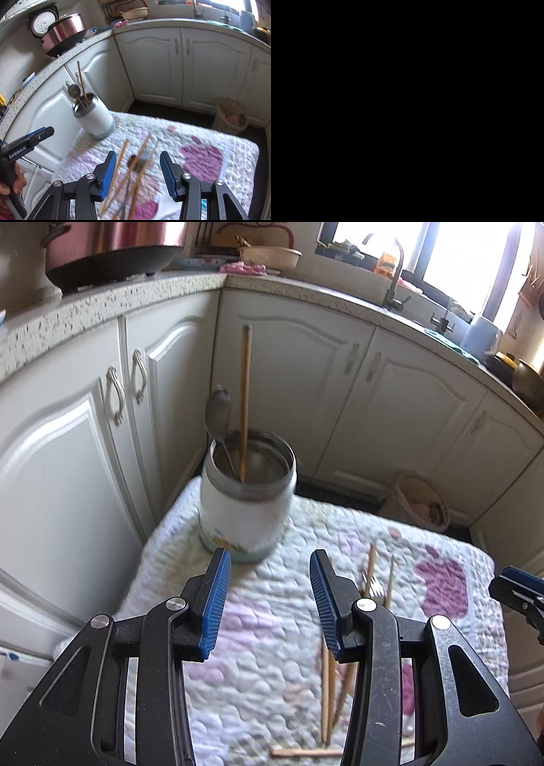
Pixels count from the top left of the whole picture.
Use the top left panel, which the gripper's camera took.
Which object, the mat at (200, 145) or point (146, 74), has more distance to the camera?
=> point (146, 74)
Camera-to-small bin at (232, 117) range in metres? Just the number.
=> 0.609
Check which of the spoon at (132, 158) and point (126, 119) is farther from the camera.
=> point (126, 119)
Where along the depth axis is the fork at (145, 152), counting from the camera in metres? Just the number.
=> 0.289
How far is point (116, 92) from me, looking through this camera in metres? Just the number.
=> 0.878
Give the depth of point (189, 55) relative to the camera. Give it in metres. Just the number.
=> 0.610
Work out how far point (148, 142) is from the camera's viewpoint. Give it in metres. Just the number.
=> 0.310
